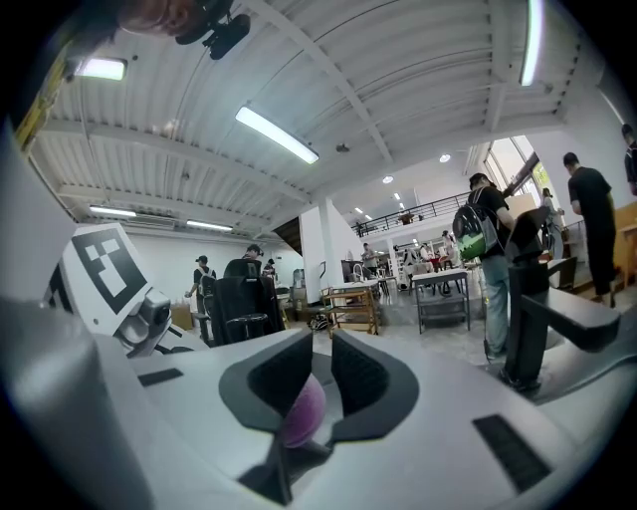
> Tell me the distance from the camera to point x=187, y=241.
approx. 11.5 ft
> how far away is point x=284, y=211 from the camera in this shot
approx. 12.7 ft
> I want to know how far point x=202, y=172 is from the camera.
approx. 6.7 ft
> Point x=202, y=172 and point x=221, y=235: distance?
approx. 8.4 ft
> Check whether point x=367, y=150 lies at a greater depth than point x=231, y=270.
yes
> How far does the camera sit from point x=205, y=220?
approx. 10.8 ft
> Point x=221, y=235 is how far from the camera?
approx. 13.8 ft
> Checking: how far is point x=284, y=211 from point x=205, y=220?
approx. 7.0 ft
